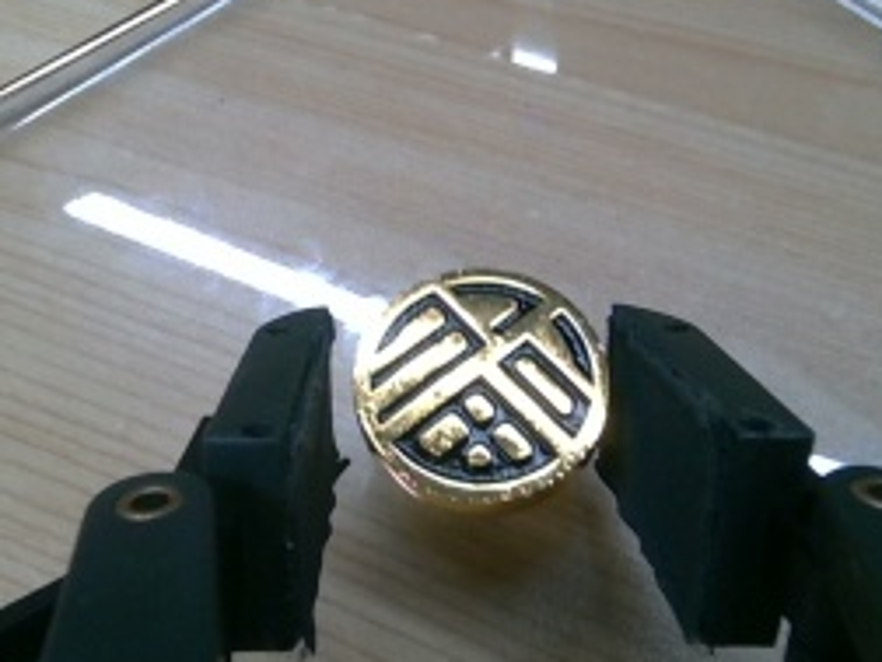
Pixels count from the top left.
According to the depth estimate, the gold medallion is 9 centimeters from the camera.
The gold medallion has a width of 3 centimeters.
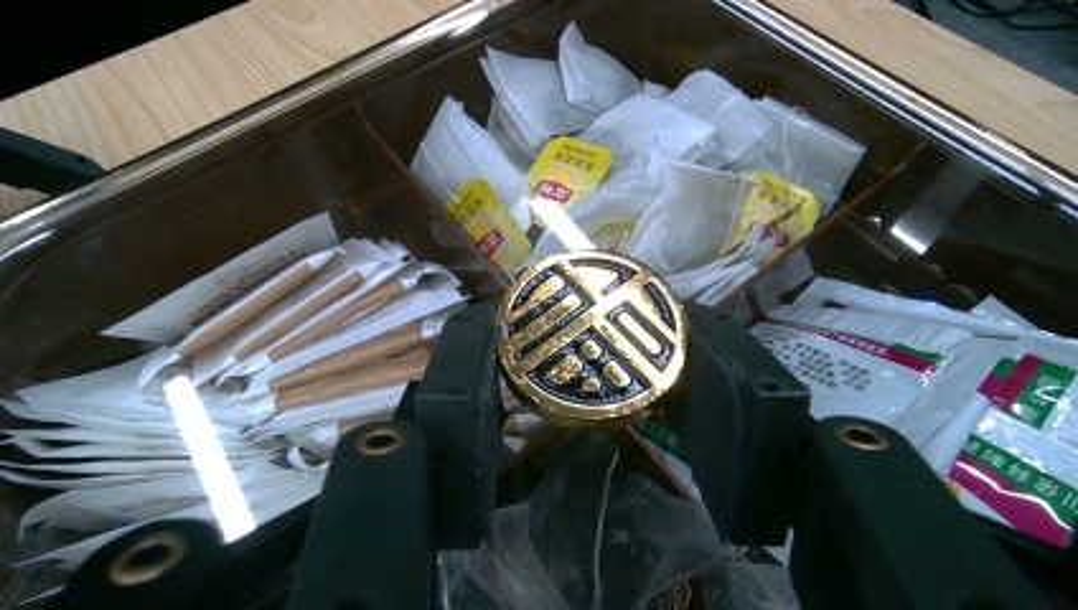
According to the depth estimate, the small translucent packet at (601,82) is 20 centimeters from the camera.
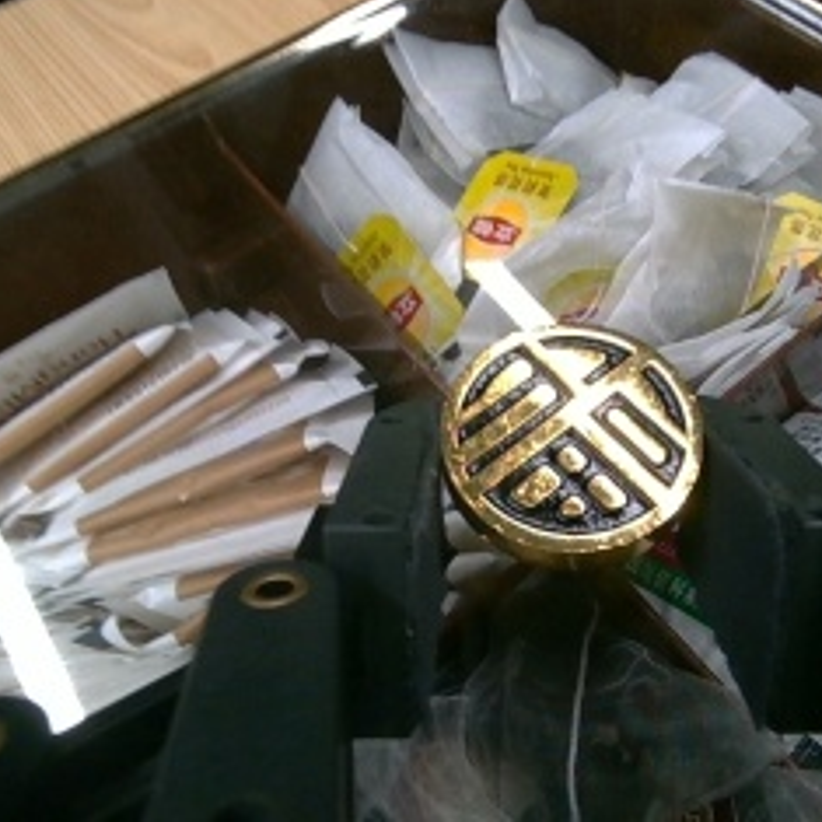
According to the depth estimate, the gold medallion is 9 centimeters from the camera.
